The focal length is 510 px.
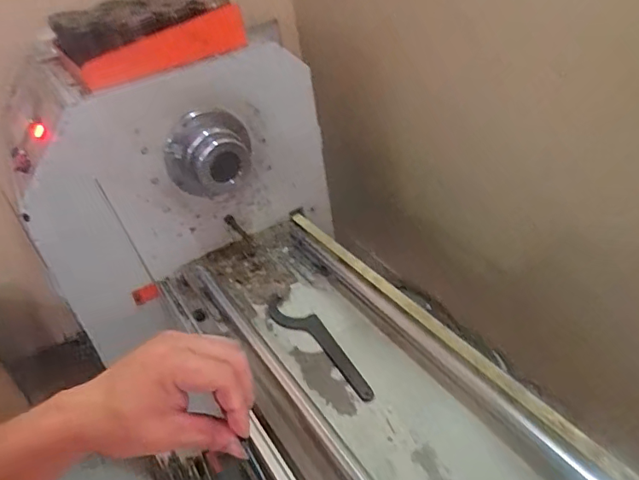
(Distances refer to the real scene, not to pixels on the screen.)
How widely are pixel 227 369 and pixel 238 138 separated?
807 millimetres

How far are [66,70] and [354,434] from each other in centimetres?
104.1

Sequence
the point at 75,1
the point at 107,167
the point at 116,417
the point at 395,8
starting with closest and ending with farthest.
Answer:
the point at 116,417 → the point at 107,167 → the point at 75,1 → the point at 395,8

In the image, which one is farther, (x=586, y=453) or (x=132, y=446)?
(x=586, y=453)

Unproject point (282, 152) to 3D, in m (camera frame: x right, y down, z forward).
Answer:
(-0.088, -0.209, 1.215)

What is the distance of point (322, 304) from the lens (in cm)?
105.2

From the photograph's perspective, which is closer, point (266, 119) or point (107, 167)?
point (107, 167)

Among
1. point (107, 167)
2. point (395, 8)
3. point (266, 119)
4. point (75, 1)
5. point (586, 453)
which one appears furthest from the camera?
point (395, 8)

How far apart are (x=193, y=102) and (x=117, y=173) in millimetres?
216

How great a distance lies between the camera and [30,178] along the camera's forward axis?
1.021m

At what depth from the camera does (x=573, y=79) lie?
115.3 centimetres

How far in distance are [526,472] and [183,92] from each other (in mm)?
910

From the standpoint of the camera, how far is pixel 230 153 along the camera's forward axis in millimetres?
1079

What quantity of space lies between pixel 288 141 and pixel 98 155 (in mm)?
421

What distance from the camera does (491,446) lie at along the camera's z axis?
732 millimetres

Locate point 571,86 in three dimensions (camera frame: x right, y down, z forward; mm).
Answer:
(587, -358, 1195)

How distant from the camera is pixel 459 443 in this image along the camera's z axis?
2.460 ft

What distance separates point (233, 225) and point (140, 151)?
293 millimetres

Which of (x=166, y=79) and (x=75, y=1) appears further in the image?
(x=75, y=1)

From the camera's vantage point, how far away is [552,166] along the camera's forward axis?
135.1 centimetres

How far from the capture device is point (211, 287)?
1.123 metres

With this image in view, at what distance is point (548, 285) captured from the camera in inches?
58.25

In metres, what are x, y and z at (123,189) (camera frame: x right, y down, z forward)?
(-0.414, -0.107, 1.065)
